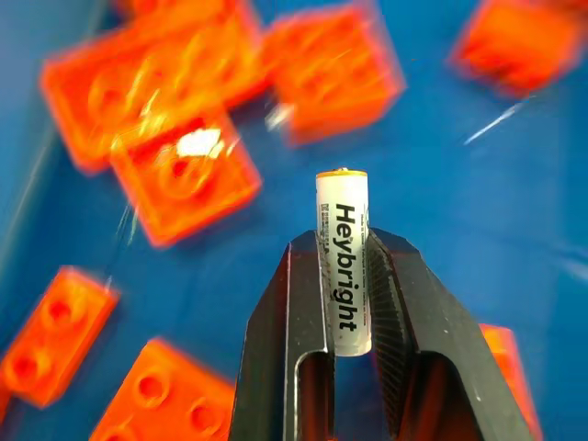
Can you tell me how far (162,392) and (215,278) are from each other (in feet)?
0.122

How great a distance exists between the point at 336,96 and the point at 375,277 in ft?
0.230

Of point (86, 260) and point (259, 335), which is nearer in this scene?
point (259, 335)

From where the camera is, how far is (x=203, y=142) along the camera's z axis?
12.1 cm

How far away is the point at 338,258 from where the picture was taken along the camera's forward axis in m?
0.093

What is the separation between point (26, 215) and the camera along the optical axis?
0.399 ft

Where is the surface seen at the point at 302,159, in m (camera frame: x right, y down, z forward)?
(0.005, -0.022, 0.133)

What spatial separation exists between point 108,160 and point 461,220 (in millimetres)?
125

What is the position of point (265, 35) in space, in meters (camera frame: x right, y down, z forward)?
(-0.009, -0.069, 0.135)

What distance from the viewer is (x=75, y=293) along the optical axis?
0.375ft

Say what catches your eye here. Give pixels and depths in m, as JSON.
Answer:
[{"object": "silver battery", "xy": [342, 265], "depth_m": 0.092}]

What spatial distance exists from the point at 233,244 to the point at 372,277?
5.4 cm

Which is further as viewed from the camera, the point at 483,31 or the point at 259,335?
the point at 483,31

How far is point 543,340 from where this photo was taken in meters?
0.119

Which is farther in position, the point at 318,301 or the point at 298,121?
the point at 298,121

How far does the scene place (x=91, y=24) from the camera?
140 mm

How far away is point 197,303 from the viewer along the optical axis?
4.71 inches

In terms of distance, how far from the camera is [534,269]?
12.7cm
